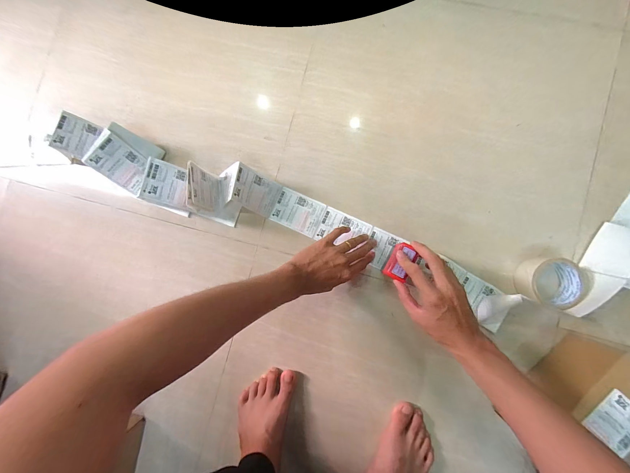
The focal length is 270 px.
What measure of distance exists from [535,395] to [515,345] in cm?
21.1

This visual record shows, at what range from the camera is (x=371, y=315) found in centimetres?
53.4

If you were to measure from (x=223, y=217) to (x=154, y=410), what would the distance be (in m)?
0.44

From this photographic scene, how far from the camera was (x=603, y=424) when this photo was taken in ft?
1.28

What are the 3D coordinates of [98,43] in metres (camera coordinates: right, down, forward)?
(-0.496, -0.441, 0.607)

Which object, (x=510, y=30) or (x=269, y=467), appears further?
(x=510, y=30)

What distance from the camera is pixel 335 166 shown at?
21.81 inches

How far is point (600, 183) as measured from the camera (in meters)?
0.52

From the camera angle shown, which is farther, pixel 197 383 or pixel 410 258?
pixel 197 383

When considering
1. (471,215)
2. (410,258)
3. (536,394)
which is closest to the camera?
(536,394)

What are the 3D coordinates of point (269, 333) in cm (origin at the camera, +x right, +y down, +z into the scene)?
(-9.5, 20.2, 55.4)

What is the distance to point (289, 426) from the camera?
0.54 metres

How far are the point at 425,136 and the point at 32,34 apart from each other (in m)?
0.90

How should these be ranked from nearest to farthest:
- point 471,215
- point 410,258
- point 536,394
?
point 536,394 → point 410,258 → point 471,215

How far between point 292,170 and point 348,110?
0.558 feet

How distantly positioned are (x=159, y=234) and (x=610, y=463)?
28.91 inches

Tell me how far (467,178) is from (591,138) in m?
0.25

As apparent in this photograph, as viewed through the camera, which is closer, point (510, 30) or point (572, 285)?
point (572, 285)

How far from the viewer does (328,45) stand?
1.887ft

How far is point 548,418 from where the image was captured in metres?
0.30

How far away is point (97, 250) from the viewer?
591 millimetres

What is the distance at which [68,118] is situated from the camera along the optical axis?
0.51 meters

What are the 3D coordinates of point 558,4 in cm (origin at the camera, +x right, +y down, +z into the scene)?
(49.5, -47.1, 54.0)
